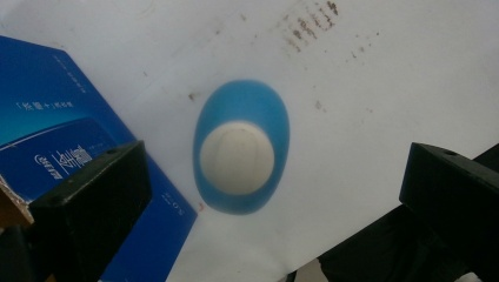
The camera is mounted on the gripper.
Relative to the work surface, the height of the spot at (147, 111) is 0.0 cm.
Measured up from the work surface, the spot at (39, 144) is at 12.3 cm.
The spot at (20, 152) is 14.0 cm above the work surface.
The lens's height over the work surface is 29.6 cm.
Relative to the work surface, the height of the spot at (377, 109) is 0.0 cm.
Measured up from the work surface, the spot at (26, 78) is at 8.4 cm.
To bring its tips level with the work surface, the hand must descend 18.6 cm.
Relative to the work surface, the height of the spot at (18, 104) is 11.2 cm.
